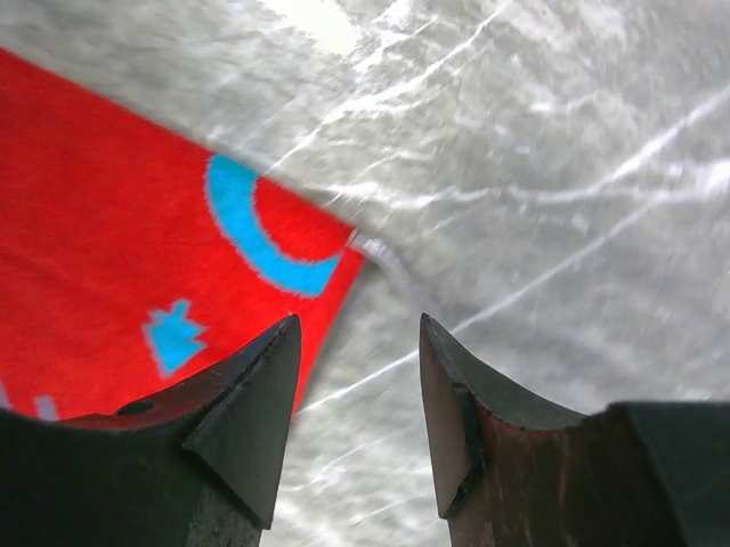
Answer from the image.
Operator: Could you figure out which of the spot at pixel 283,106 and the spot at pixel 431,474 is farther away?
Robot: the spot at pixel 431,474
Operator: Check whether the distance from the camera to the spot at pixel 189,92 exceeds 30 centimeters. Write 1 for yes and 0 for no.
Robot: 0
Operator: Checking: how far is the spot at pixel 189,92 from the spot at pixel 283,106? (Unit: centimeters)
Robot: 3.8 centimeters
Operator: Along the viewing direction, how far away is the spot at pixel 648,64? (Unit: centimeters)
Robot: 16.4 centimeters
